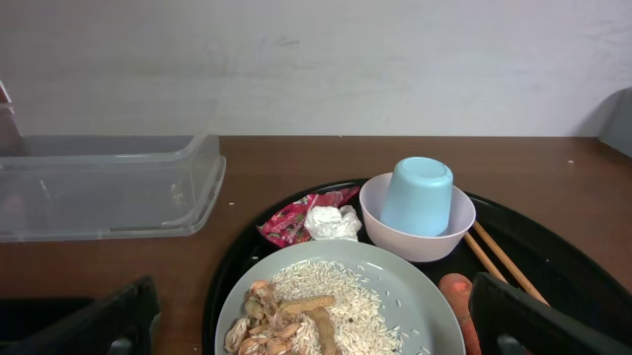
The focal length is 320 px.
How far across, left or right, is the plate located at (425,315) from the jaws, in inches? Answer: I'd say 4 inches to the right.
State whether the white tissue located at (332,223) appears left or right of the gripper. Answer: The answer is right.
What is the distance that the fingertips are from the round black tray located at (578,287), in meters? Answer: Estimated at 0.33 meters.
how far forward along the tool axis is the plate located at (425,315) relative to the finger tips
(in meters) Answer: Roughly 0.12 meters ahead of the tips.
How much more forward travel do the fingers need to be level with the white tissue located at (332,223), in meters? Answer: 0.22 meters along the approach axis.
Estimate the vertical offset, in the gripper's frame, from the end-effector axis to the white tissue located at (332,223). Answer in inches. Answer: For the arm to point straight at the white tissue located at (332,223), its up/down shift in gripper coordinates is 5 inches down.
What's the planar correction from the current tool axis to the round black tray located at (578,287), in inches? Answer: The gripper should go 10 inches to the right and 6 inches down.
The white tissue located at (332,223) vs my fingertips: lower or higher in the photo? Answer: The white tissue located at (332,223) is higher in the photo.
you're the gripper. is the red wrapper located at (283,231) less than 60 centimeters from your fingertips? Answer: yes
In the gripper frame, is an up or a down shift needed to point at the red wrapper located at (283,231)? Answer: For pointing at the red wrapper located at (283,231), the required vertical shift in the end effector's frame is down.
